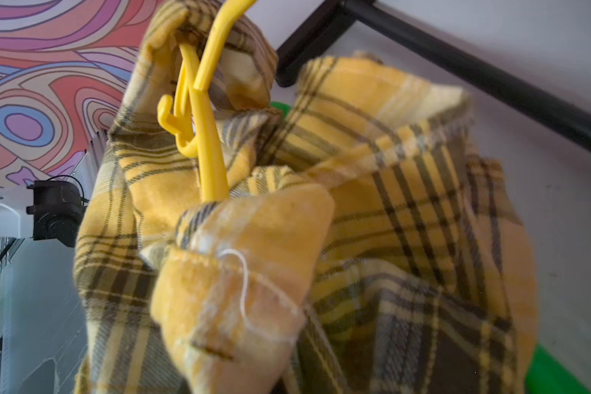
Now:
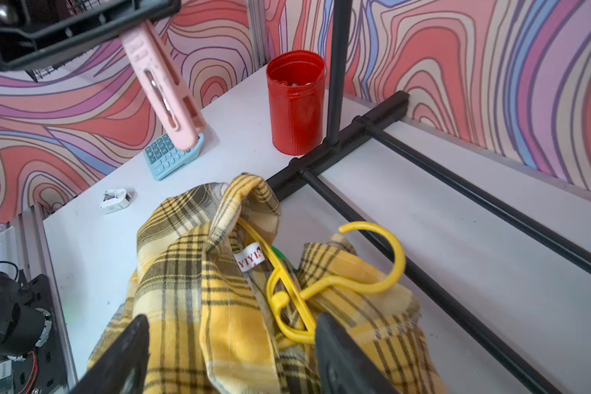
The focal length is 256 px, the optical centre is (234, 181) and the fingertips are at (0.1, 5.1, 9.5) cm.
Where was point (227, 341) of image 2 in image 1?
[152, 214]
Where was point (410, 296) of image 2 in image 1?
[453, 97]
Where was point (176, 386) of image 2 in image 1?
[111, 248]
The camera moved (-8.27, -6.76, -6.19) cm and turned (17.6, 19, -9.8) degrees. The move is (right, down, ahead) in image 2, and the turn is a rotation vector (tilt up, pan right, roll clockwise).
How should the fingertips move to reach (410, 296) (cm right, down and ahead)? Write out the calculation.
In image 1: (453, 97)
Lens distortion: small, but non-square pixels can throw off triangulation
Depth ≈ 20.2 cm
Right of the camera ≈ 13.9 cm
Down from the camera ≈ 8.5 cm
Offset = (right, down, depth) - fingertips = (13.9, 8.5, 20.2) - (0.1, 5.1, 9.5) = (13.8, 3.4, 10.7) cm
Between the fingers? no
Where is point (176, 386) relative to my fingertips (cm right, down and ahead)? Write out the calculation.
In image 1: (111, 248)
Lens distortion: small
Without the rotation = (111, 248) rotated by (-17.6, -19, 9.8) degrees = (-78, 337)
Disparity in x = -78 - 176 = -254 px
Pixels from centre = -78 - 234 = -312 px
Depth = (focal length × move right - pixels from centre × move ahead) / disparity = (256 × (-8.27) - (-312) × (-6.19)) / (-254) = (-2117.12 - 1931.28) / (-254) = -4048.4 / (-254) = 15.9 cm
Right of the camera ≈ -3.6 cm
Down from the camera ≈ 11.9 cm
Offset = (right, down, depth) - fingertips = (-3.6, 11.9, 15.9) - (0.1, 5.1, 9.5) = (-3.7, 6.8, 6.4) cm
Between the fingers? no
